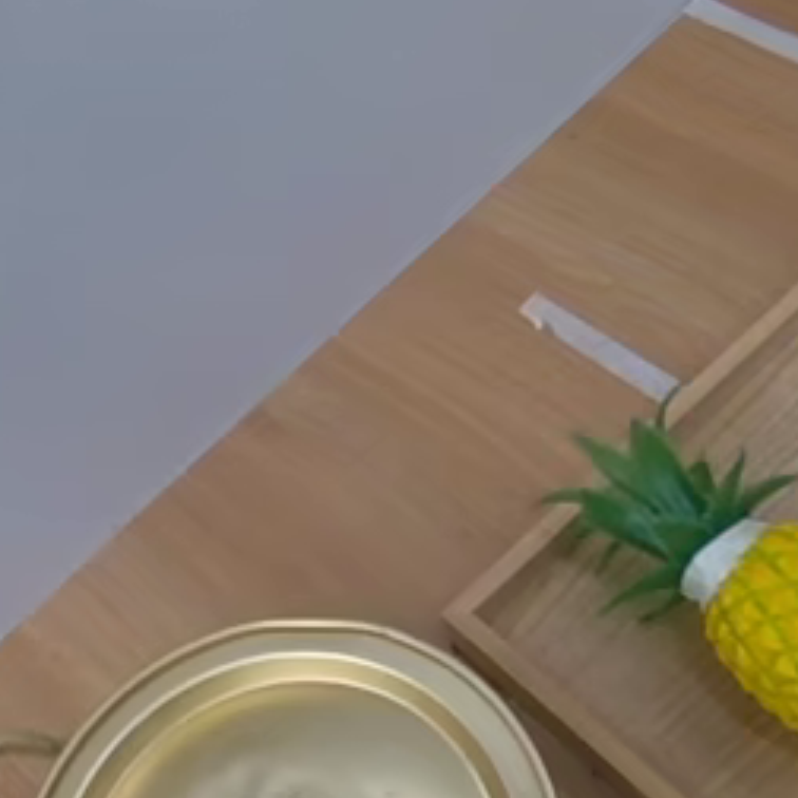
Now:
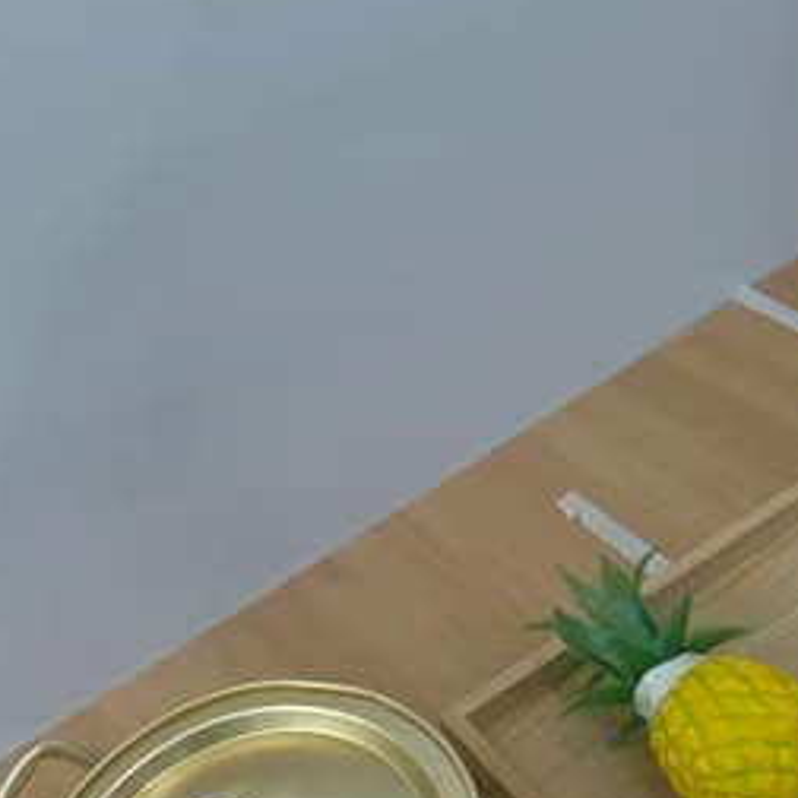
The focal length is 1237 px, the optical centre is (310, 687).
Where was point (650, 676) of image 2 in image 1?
[702, 557]
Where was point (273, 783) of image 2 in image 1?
[279, 759]
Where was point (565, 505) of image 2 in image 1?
[530, 312]
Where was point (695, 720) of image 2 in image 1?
[771, 615]
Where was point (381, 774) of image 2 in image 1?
[407, 727]
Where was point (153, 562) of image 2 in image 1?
[58, 461]
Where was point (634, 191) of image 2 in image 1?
out of view
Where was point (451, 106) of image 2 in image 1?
out of view
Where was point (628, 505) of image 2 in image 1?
[606, 305]
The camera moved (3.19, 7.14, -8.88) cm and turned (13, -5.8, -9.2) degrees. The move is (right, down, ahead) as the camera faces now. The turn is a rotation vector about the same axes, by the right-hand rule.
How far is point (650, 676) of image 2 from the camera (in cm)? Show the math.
Same point in image 1: (702, 557)
Lens distortion: small
With the camera's turn undone = (702, 557) rotated by (-13, 5.8, 9.2) degrees = (842, 917)
Shift in y = 917 - 676 = 241 px
Pixels from centre = 917 - 687 = 230 px
Depth = (focal length · move down - pixels from centre · move ahead) / shift = (1237 · 7.14 - 230 · (-8.88)) / 241 = (8832.18 - (-2042.4)) / 241 = 10874.58 / 241 = 45.1 cm
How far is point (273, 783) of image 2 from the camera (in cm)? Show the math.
Same point in image 1: (279, 759)
Lens distortion: small
With the camera's turn undone = (279, 759) rotated by (-13, 5.8, 9.2) degrees = (371, 1053)
Shift in y = 1053 - 783 = 270 px
Pixels from centre = 1053 - 687 = 366 px
Depth = (focal length · move down - pixels from centre · move ahead) / shift = (1237 · 7.14 - 366 · (-8.88)) / 270 = (8832.18 - (-3250.08)) / 270 = 12082.26 / 270 = 44.7 cm
